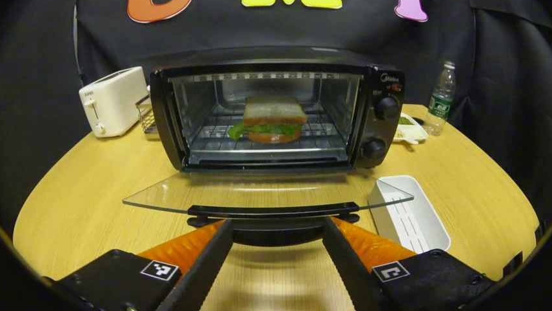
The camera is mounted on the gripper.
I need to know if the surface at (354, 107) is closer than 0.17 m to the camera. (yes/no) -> no
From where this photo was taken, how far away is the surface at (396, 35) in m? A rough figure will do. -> 0.49 m
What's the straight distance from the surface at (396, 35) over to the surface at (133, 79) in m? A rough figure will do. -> 0.83 m
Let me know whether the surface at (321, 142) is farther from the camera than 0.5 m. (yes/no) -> no
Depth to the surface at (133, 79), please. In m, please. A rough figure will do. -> 0.42 m
